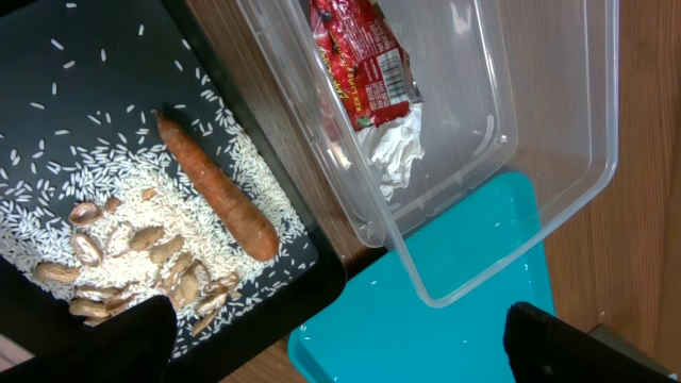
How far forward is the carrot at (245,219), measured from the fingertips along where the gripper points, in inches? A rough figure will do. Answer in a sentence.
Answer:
Along the tool axis, the carrot at (245,219) sits beyond the tool tip by 6 in.
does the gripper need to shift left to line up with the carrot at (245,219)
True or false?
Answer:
true
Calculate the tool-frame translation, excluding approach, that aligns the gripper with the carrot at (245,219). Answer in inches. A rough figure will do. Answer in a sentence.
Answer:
The in-plane displacement from the gripper axis to the carrot at (245,219) amounts to 3 in left and 2 in down.
